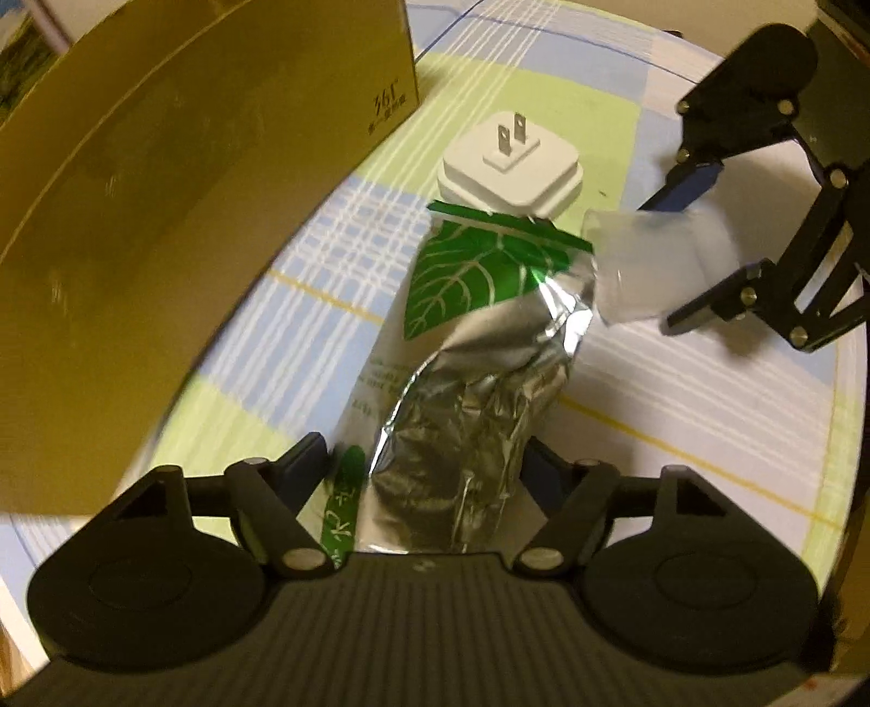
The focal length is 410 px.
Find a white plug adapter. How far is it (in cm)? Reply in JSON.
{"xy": [523, 170], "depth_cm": 17.8}
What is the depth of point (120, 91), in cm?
8.2
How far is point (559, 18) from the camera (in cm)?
26.9
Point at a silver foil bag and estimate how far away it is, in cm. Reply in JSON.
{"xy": [490, 315], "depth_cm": 13.1}
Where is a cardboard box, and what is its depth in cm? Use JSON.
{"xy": [170, 153], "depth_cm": 11.6}
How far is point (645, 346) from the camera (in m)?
0.17
